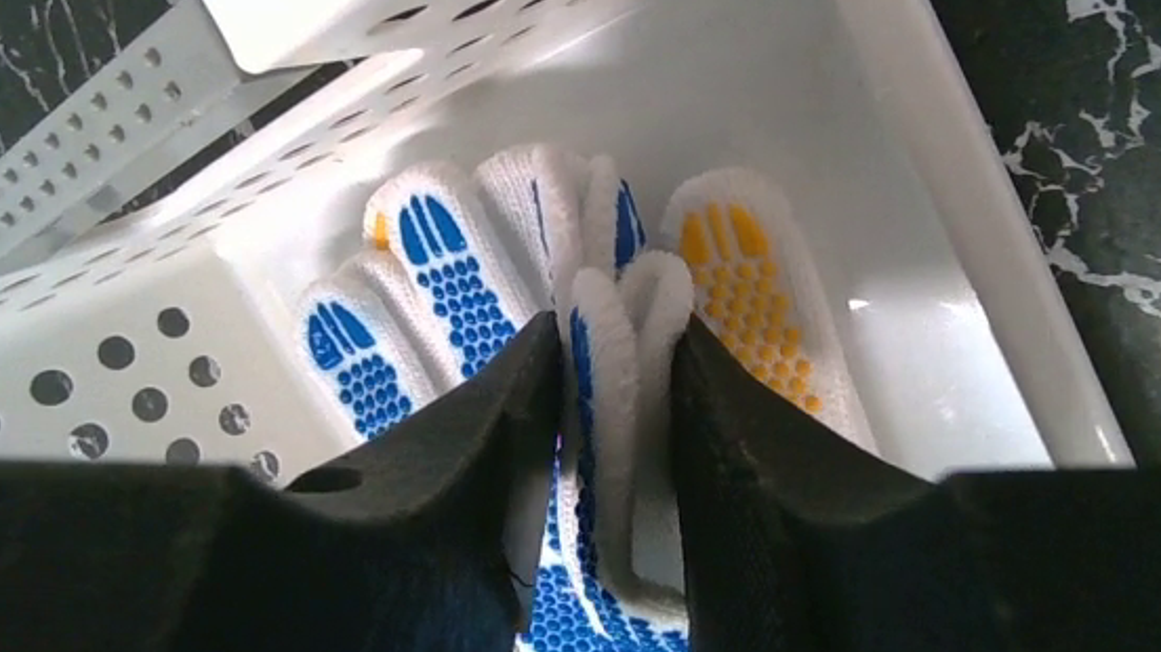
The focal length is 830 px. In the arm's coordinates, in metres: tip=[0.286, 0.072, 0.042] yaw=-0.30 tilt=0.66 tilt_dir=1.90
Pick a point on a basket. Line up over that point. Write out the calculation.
Basket: pixel (640, 11)
Where the gripper would land: (674, 272)
Offset right in the image ≈ -0.007 m
Offset up in the image ≈ 0.053 m
Image right, in the arm's axes = (cos(yaw), sin(yaw)) = (cos(-0.30), sin(-0.30)) = (0.955, -0.296)
Image up, in the arm's axes = (-sin(yaw), cos(yaw)) = (0.296, 0.955)
Move = offset right * image right + offset up * image up = -0.007 * (0.955, -0.296) + 0.053 * (0.296, 0.955) = (0.009, 0.053) m
New position = tip + move = (0.286, 0.072) + (0.009, 0.053) = (0.295, 0.125) m
Length of the move = sqrt(0.009^2 + 0.053^2) = 0.054 m
Lined up already (within 0.02 m)? 0.054 >= 0.02, so no
